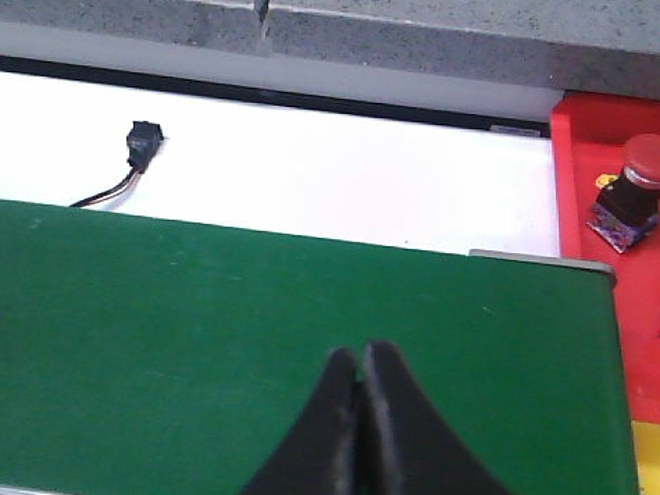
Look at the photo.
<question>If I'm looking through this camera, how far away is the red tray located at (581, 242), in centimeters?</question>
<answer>I'd say 45.2 cm.</answer>
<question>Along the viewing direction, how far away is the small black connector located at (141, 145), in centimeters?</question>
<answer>Estimated at 48.9 cm.</answer>
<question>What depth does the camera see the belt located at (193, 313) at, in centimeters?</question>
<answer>It's 34.5 cm away.</answer>
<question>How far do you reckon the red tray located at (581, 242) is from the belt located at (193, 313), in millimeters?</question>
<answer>Somewhere around 261 mm.</answer>
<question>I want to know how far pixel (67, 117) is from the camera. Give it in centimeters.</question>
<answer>Approximately 52.4 cm.</answer>
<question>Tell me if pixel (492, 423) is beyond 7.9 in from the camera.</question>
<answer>yes</answer>
